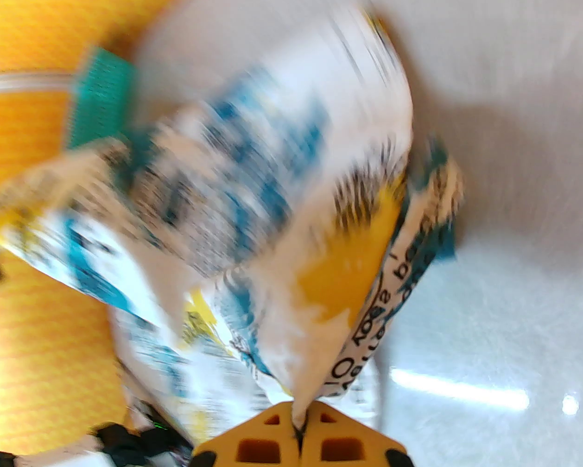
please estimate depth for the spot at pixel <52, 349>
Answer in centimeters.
Around 51.8 centimeters
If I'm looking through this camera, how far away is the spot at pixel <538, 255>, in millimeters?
Around 114 millimeters
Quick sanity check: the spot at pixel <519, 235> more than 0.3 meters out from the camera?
Nope
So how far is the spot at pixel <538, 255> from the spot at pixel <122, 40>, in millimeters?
Around 713 millimeters
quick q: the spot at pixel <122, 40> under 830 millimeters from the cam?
Yep
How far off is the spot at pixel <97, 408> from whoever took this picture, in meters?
Around 0.582 meters
